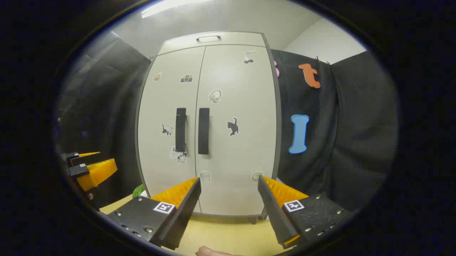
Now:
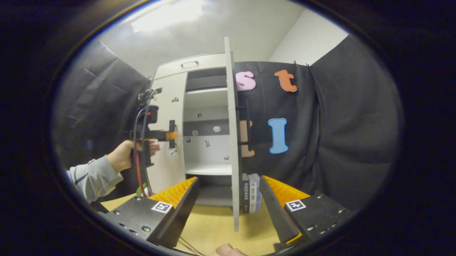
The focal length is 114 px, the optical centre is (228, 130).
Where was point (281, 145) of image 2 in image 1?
[301, 145]
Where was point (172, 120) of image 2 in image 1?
[182, 108]
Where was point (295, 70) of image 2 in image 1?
[317, 66]
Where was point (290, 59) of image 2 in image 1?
[311, 54]
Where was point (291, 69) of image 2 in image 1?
[313, 64]
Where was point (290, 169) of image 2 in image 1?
[305, 170]
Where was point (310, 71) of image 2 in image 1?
[331, 70]
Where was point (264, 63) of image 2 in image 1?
[286, 53]
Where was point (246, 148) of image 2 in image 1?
hidden
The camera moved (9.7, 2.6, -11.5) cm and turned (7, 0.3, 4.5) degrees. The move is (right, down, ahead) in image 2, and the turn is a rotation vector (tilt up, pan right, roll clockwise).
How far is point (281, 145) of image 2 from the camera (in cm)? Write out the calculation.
Match in image 1: (301, 145)
Lens distortion: too large to triangulate
Depth ≈ 72.5 cm
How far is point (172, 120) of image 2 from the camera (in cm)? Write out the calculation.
Match in image 1: (182, 108)
Lens distortion: too large to triangulate
Depth ≈ 48.3 cm
